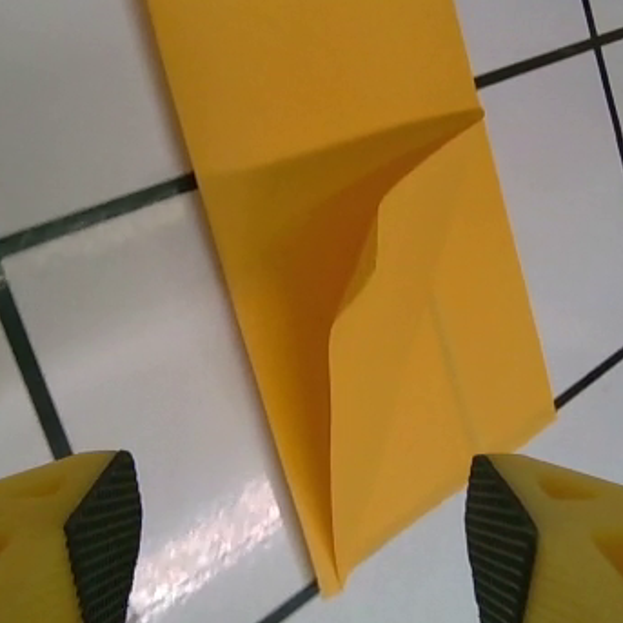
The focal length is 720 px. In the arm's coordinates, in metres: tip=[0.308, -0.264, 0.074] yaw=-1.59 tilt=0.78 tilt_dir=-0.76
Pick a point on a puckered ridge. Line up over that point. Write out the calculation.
Puckered ridge: pixel (378, 242)
Where the gripper would land: (127, 415)
Error right in the image ≈ 0.065 m
Error up in the image ≈ 0.037 m
Image right, in the arm's axes = (cos(yaw), sin(yaw)) = (cos(-1.59), sin(-1.59)) = (-0.019, -1.000)
Image up, in the arm's axes = (-sin(yaw), cos(yaw)) = (1.000, -0.019)
Move = error right × image right + error up × image up = 0.065 × (-0.019, -1.000) + 0.037 × (1.000, -0.019) = (0.036, -0.066) m
Goal = tip + move = (0.308, -0.264) + (0.036, -0.066) = (0.344, -0.330) m
Distance to move = √(0.036² + (-0.066)²) = 0.075 m
Lined up before moving (within 0.02 m)? 0.075 ≥ 0.02, so no
